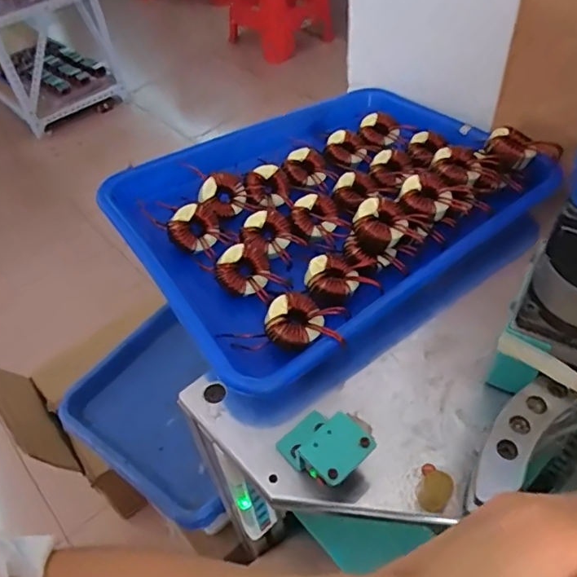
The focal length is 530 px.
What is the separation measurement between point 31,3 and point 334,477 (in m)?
2.37

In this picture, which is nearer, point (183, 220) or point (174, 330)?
point (183, 220)

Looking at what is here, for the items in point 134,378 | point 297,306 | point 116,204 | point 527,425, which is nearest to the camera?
point 527,425

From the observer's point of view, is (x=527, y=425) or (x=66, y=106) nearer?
(x=527, y=425)

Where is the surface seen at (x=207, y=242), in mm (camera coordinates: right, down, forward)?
(-65, -37, 423)

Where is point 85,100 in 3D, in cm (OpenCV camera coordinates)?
(-92.6, -85.5, 237.9)

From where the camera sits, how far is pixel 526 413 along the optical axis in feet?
0.96

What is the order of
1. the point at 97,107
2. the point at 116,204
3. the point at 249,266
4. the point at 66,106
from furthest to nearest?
the point at 97,107, the point at 66,106, the point at 116,204, the point at 249,266

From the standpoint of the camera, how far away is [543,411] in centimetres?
29.4

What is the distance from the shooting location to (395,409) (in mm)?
337

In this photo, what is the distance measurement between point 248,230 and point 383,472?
205mm

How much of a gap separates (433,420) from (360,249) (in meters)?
0.13

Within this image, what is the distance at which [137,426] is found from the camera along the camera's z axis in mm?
667

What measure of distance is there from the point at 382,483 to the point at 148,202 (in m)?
0.30

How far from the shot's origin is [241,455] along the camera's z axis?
323mm

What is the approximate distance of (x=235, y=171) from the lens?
489 mm

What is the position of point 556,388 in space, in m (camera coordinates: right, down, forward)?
(0.153, 0.057, 0.303)

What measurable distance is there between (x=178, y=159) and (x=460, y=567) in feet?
1.26

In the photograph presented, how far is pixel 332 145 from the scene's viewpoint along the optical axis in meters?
0.50

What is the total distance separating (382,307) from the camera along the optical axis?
35.9 centimetres

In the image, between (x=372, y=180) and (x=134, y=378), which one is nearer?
(x=372, y=180)

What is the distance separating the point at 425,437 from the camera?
1.063 feet

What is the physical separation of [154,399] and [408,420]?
440mm
